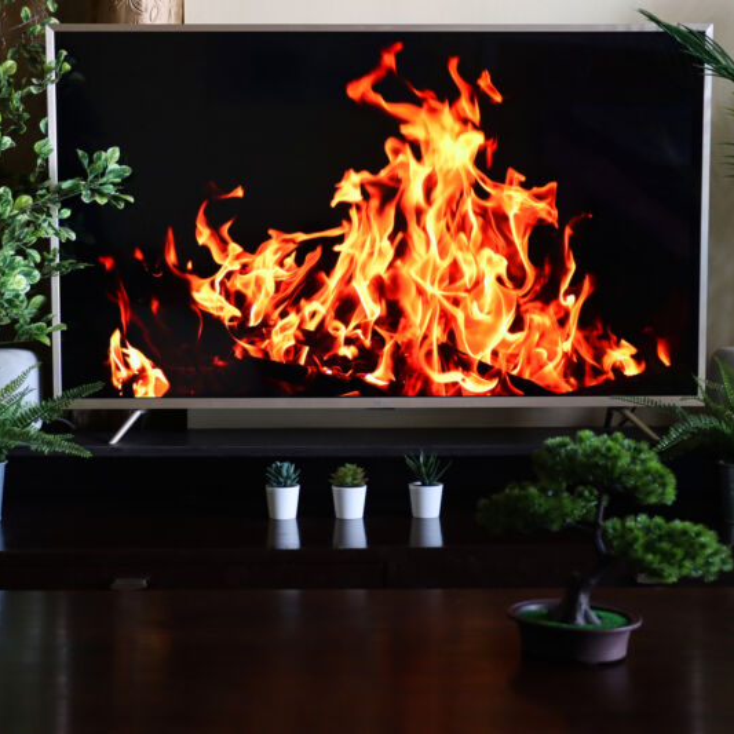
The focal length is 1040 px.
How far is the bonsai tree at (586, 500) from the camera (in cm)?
124.5
